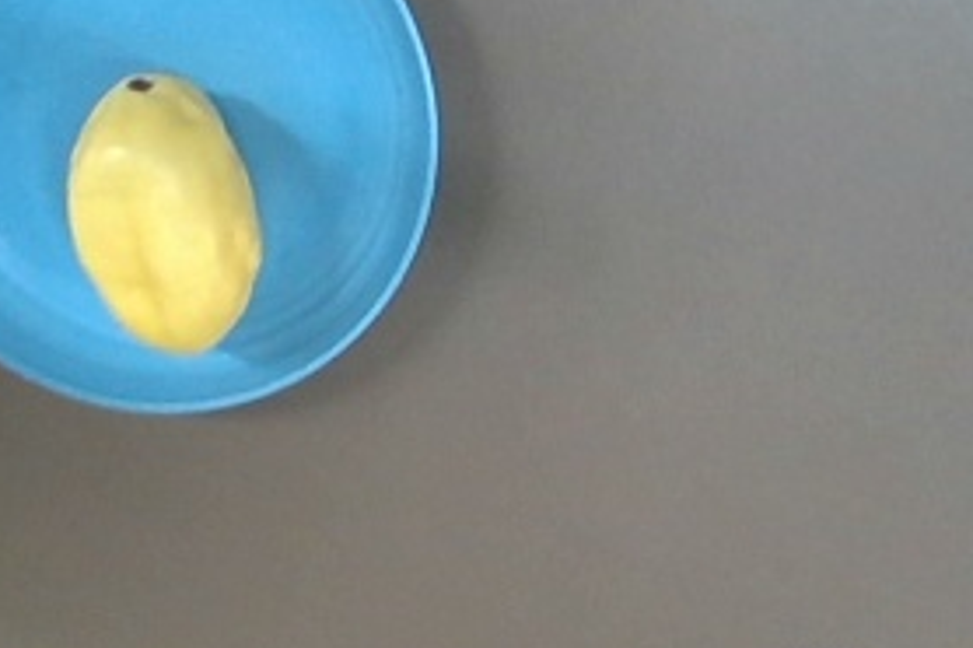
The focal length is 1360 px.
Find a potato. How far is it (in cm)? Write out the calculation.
Position in the image: (166, 218)
Edges: (132, 77), (193, 350)
Apparent size = √((193 - 132)² + (350 - 77)²) = 280 px
True size ≈ 8.8 cm
Depth = focal length × true size / apparent size = 1360 × 8.8 / 280 = 42.7 cm
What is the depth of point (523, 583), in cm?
49.6
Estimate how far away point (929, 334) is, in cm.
46.0
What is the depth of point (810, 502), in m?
0.48
